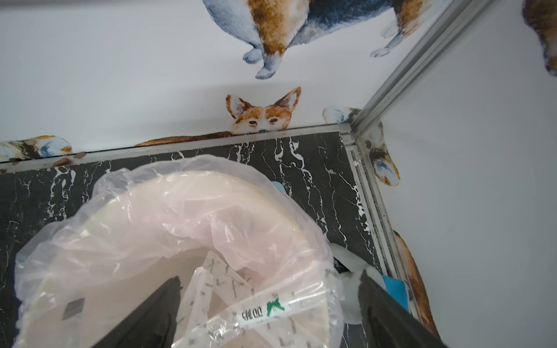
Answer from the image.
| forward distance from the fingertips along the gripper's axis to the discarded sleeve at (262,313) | 0.9in |
